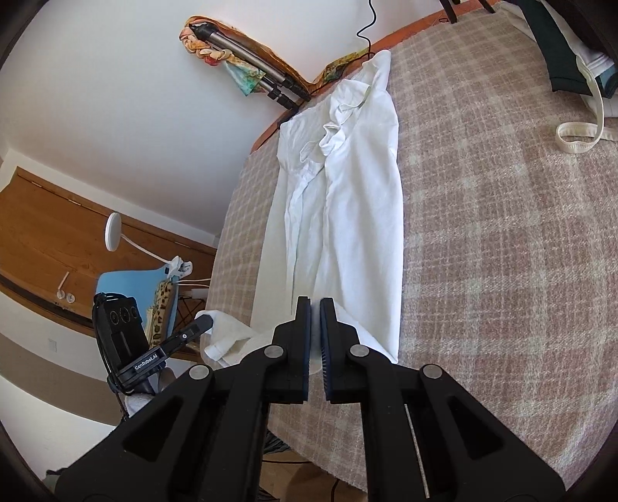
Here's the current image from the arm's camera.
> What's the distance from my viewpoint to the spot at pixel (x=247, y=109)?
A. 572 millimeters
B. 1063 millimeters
A
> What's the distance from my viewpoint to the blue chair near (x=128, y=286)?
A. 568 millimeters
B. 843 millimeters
B
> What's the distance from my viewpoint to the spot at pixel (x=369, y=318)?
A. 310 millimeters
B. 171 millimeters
B
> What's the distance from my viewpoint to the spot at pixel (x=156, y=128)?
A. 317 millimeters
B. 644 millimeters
B
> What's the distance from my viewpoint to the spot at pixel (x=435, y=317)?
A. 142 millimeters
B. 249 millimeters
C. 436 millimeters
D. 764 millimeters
A
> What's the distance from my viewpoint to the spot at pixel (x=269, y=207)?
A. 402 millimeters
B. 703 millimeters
A
